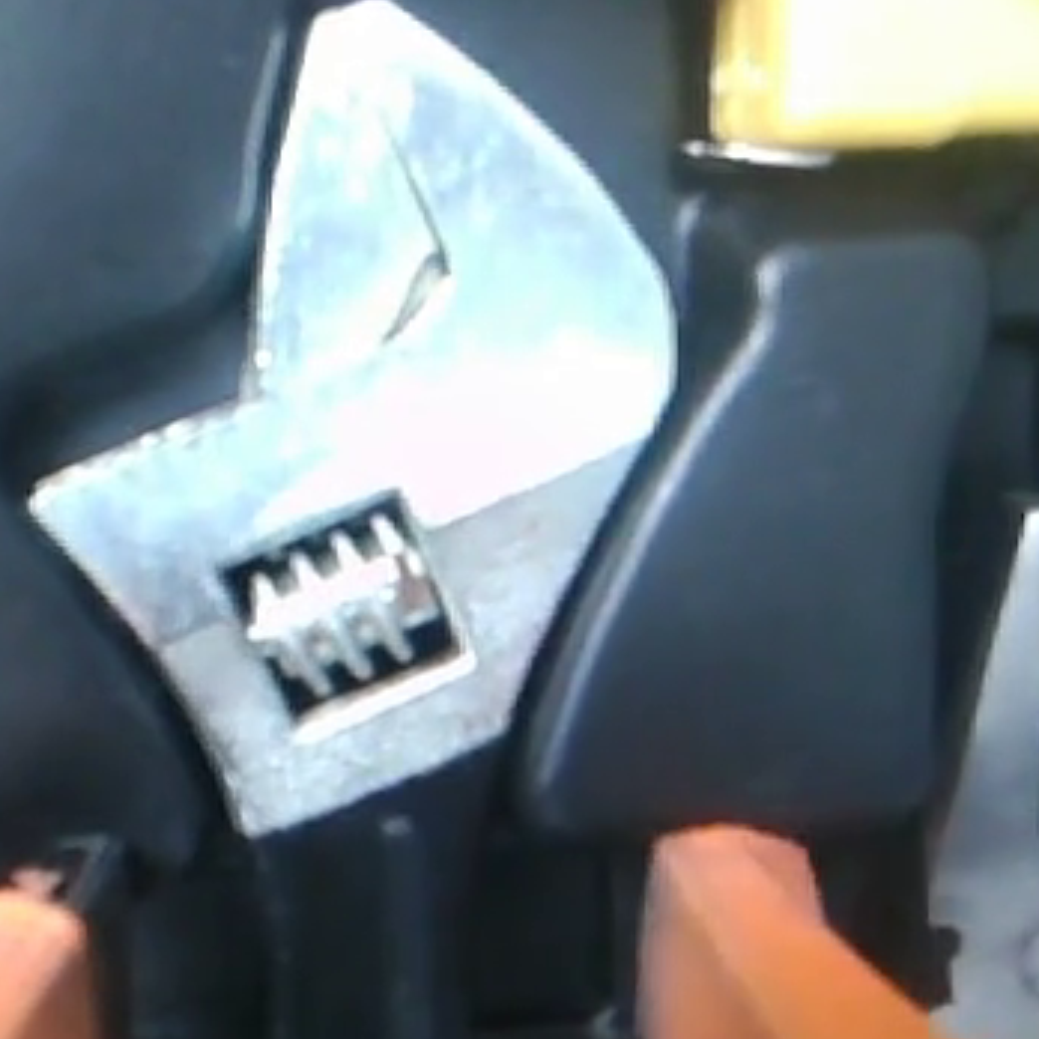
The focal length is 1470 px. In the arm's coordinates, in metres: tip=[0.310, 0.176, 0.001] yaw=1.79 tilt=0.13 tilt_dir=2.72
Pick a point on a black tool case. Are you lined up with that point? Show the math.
Black tool case: at (16, 100)
Spot straight below the gripper: (390, 925)
Gap right in the picture ~ -0.028 m
Gap up in the picture ~ 0.065 m
Picture right, in the arm's axes = (cos(yaw), sin(yaw)) = (cos(1.79), sin(1.79)) = (-0.217, 0.976)
Picture up, in the arm's axes = (-sin(yaw), cos(yaw)) = (-0.976, -0.217)
Move = gap right * picture right + gap up * picture up = -0.028 * (-0.217, 0.976) + 0.065 * (-0.976, -0.217) = (-0.057, -0.041) m
New position = tip + move = (0.310, 0.176) + (-0.057, -0.041) = (0.253, 0.135) m
Length of the move = sqrt((-0.057)**2 + (-0.041)**2) = 0.070 m
Lined up (within 0.02 m)? 0.070 >= 0.02, so no
